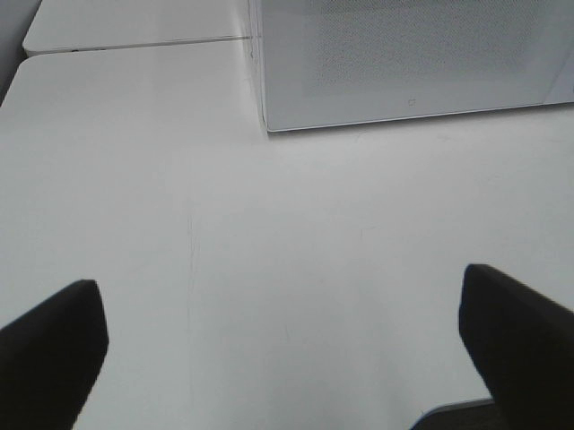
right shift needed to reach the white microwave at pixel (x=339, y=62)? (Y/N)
Y

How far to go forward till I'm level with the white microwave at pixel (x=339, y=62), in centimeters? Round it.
~37 cm

